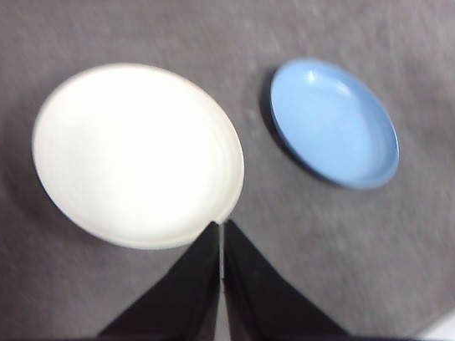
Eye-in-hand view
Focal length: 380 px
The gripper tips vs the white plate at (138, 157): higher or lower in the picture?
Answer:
Lower
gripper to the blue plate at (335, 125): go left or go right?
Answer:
Right
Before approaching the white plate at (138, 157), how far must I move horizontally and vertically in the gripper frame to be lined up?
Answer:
Left: 87mm; down: 81mm
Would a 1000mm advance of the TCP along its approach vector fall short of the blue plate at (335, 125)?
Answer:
No
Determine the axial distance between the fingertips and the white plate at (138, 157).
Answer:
253mm
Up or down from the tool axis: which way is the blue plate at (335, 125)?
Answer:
Down
